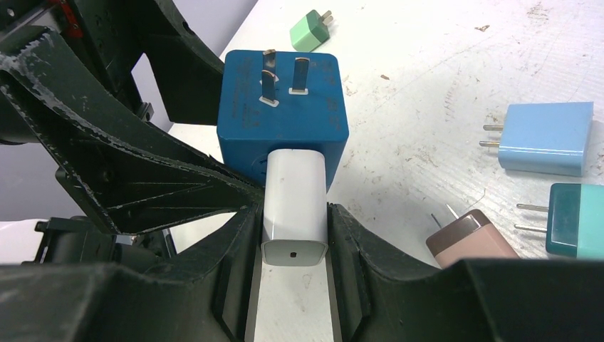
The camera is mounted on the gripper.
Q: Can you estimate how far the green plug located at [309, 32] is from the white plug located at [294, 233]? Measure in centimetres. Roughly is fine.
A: About 34 cm.
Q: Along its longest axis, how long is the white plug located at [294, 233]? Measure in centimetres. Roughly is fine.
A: It comes to about 5 cm.
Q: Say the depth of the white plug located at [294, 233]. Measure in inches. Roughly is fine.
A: 5 in.
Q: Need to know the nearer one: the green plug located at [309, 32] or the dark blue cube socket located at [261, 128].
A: The closer one is the dark blue cube socket.
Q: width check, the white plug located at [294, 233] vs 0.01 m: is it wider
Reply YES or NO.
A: YES
